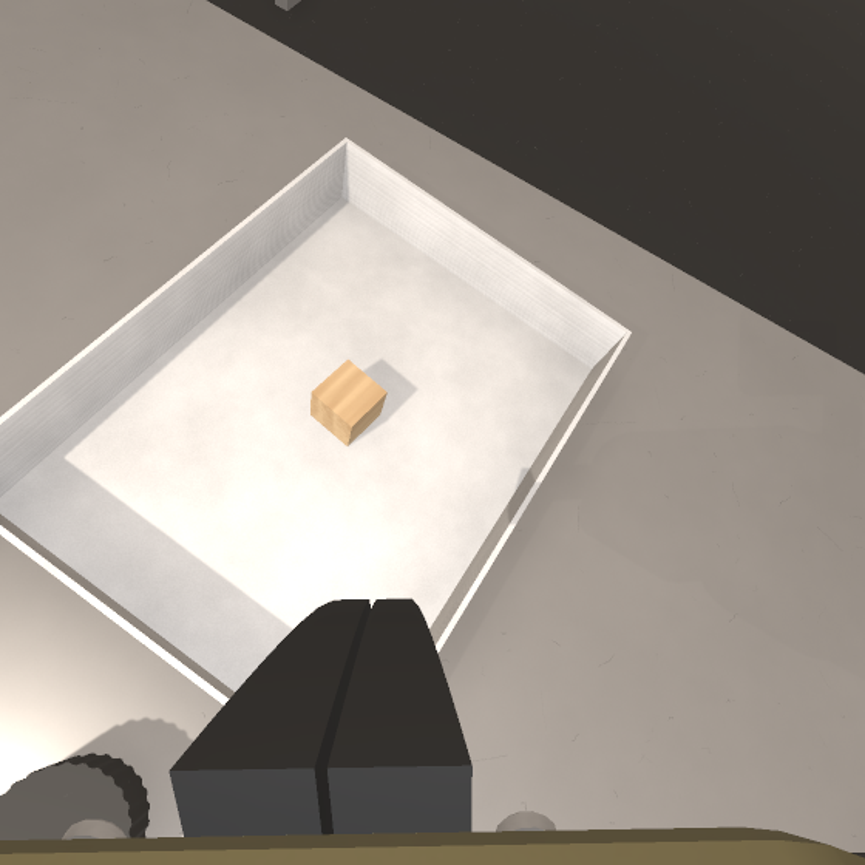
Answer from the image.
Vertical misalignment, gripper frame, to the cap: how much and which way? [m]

0.126 down

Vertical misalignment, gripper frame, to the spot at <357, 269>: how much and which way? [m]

0.039 up

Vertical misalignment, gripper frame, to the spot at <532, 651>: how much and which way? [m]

0.134 down

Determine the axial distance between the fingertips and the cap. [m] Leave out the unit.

0.066

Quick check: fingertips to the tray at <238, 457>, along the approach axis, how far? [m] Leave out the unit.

0.184

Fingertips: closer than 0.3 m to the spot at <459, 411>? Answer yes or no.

Yes

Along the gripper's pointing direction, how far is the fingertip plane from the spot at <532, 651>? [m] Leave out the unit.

0.148

